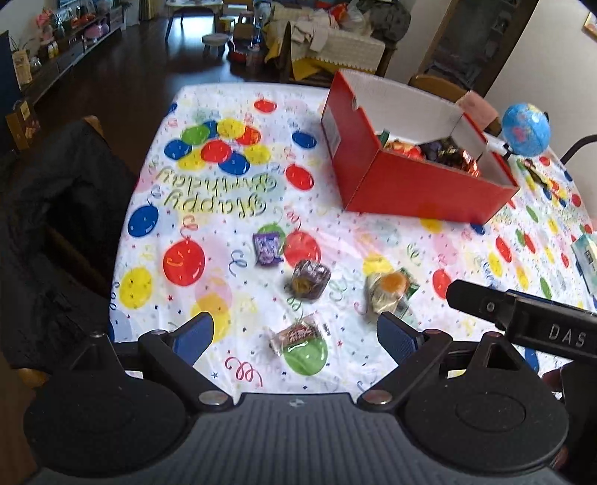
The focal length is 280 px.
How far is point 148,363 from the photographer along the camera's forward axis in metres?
0.08

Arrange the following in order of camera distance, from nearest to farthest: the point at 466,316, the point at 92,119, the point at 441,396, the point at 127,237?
the point at 441,396 < the point at 127,237 < the point at 466,316 < the point at 92,119

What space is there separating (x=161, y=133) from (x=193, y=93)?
5.38 inches

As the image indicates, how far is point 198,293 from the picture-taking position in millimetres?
254

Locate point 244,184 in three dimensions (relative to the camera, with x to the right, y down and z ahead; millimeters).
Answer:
(-62, -78, 334)

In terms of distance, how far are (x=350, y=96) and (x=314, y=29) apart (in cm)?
165.7

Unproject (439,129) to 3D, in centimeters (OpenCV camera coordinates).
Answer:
(28.8, -23.7, 46.8)

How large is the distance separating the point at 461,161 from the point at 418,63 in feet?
7.01

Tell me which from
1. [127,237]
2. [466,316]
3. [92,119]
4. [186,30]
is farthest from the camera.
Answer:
[186,30]

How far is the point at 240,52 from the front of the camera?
78.38 inches

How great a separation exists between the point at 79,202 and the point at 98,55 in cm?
319.0

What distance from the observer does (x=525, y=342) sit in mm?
96

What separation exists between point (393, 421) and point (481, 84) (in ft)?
11.06

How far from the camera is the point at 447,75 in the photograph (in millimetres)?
2617

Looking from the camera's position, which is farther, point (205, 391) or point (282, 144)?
point (282, 144)

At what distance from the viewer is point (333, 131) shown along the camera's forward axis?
38.9cm

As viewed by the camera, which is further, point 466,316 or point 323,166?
point 323,166

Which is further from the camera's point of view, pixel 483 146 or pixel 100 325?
pixel 483 146

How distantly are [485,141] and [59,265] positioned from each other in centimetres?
75.7

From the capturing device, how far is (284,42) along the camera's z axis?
155.9 centimetres

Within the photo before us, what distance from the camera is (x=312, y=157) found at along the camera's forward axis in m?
0.39

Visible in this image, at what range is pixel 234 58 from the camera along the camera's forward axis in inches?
81.38

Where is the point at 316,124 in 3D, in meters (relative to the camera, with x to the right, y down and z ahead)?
(0.036, -0.210, 0.442)
